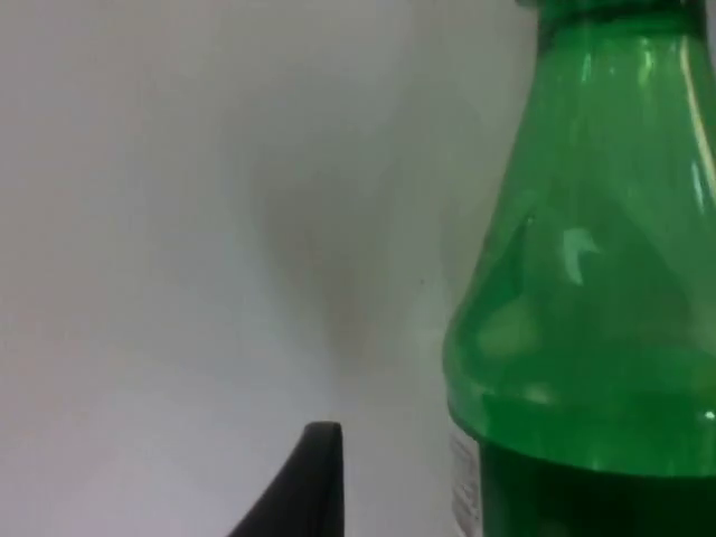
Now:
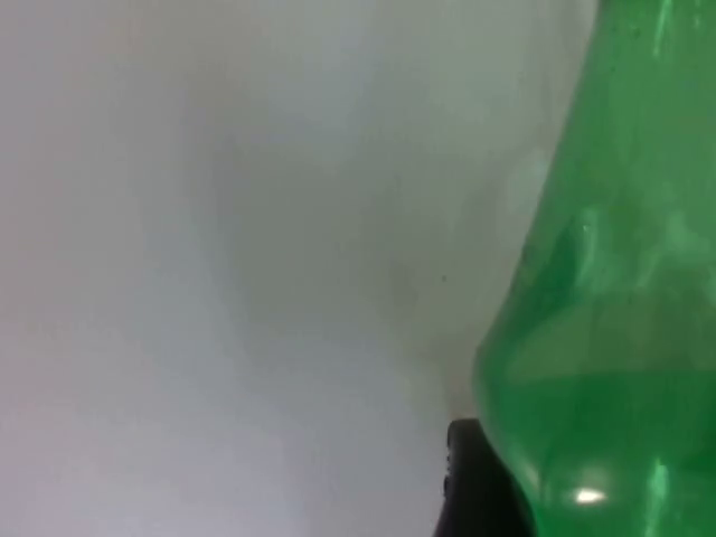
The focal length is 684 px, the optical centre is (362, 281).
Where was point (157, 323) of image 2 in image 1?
[178, 332]
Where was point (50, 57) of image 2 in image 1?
[87, 114]
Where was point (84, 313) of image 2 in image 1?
[117, 325]
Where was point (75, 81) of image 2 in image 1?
[107, 132]
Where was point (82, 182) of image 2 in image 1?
[114, 215]
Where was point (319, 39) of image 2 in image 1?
[307, 91]
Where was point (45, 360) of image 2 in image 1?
[84, 366]
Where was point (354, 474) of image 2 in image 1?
[349, 459]
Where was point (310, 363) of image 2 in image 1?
[308, 362]
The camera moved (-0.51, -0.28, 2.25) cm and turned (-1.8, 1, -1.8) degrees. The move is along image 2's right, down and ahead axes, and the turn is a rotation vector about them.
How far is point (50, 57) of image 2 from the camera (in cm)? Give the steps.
In image 1: (87, 114)
Lens distortion: small
Without the rotation = (87, 114) rotated by (1.8, -1, 1.8) degrees = (76, 81)
Parallax in x = 76 − 50 = 26 px
Pixels from centre = 76 − 362 = -286 px
Depth = (focal length × move right − pixels from centre × move ahead) ÷ parallax = (684 × (-0.51) − (-286) × 2.25) ÷ 26 = (-348.84 − (-643.5)) ÷ 26 = 294.66 ÷ 26 = 11.3 cm
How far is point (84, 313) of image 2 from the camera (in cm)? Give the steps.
In image 1: (117, 325)
Lens distortion: small
Without the rotation = (117, 325) rotated by (1.8, -1, 1.8) degrees = (103, 296)
Parallax in x = 103 − 84 = 19 px
Pixels from centre = 103 − 362 = -259 px
Depth = (focal length × move right − pixels from centre × move ahead) ÷ parallax = (684 × (-0.51) − (-259) × 2.25) ÷ 19 = (-348.84 − (-582.75)) ÷ 19 = 233.91 ÷ 19 = 12.3 cm
